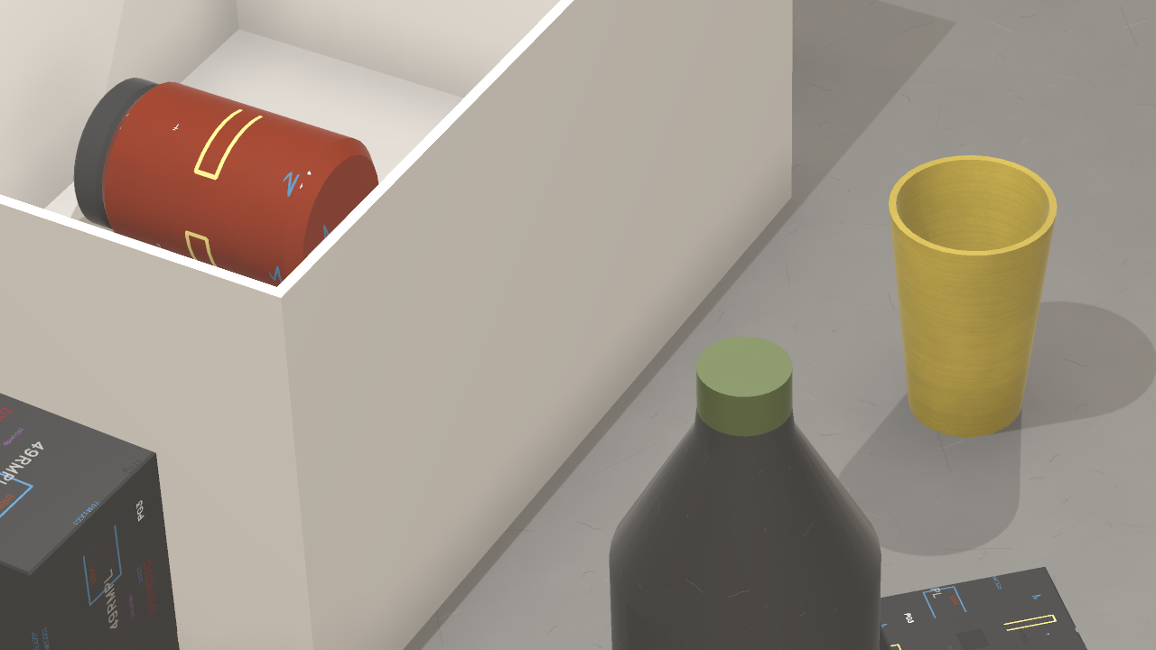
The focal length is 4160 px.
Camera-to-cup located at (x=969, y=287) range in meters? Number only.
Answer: 1.69
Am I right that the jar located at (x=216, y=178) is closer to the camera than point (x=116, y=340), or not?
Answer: No
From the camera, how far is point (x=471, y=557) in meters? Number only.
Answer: 1.69
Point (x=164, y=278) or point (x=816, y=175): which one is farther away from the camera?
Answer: point (x=816, y=175)
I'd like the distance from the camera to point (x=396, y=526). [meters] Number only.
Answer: 1.62
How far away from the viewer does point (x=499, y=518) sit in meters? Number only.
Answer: 1.70
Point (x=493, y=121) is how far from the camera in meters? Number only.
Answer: 1.59
